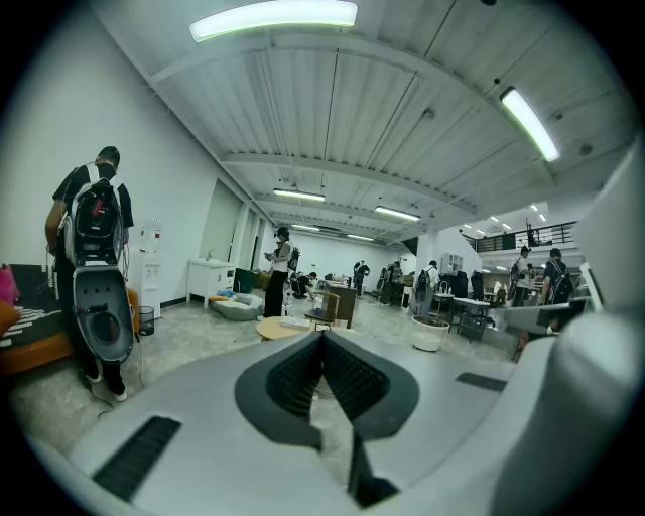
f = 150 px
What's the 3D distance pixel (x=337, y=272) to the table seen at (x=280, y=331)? around 4.26 m
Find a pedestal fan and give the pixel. not in frame
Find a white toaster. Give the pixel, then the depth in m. no white toaster visible
